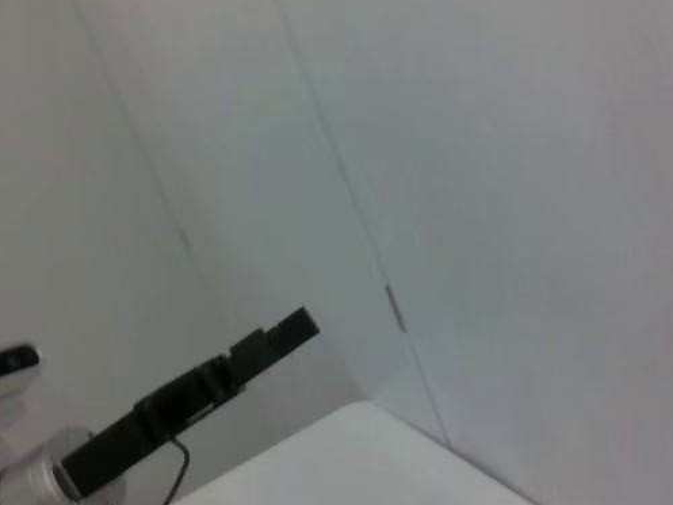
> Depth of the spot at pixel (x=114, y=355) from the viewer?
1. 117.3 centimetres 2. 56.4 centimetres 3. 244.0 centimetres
1. 117.3 centimetres
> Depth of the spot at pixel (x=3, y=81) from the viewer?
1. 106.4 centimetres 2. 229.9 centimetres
1. 106.4 centimetres
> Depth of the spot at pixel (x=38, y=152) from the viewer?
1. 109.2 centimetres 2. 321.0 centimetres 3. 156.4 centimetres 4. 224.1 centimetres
1. 109.2 centimetres
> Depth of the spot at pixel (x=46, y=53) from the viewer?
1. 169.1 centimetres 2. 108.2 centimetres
2. 108.2 centimetres
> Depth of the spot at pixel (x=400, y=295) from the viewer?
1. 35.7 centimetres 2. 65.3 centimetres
2. 65.3 centimetres
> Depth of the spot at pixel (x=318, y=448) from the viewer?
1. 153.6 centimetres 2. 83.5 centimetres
2. 83.5 centimetres
